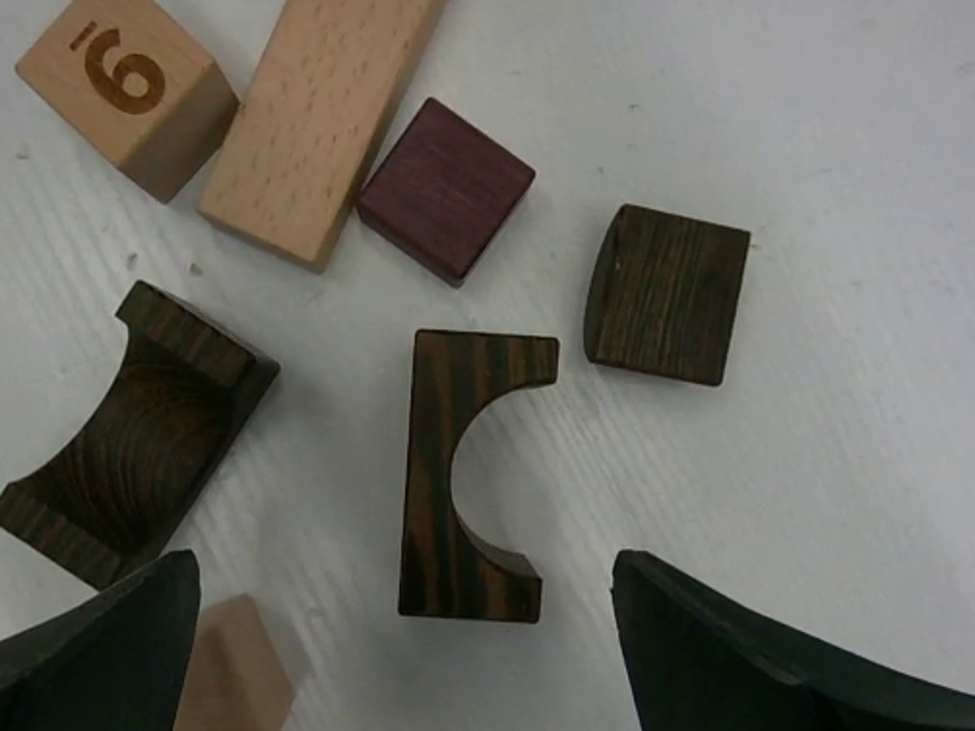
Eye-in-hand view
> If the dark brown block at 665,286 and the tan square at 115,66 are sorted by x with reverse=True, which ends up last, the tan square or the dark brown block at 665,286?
the tan square
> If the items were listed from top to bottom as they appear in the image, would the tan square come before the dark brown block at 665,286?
yes
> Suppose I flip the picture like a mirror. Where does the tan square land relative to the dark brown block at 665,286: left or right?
right
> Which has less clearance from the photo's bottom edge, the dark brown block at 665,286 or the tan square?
the dark brown block
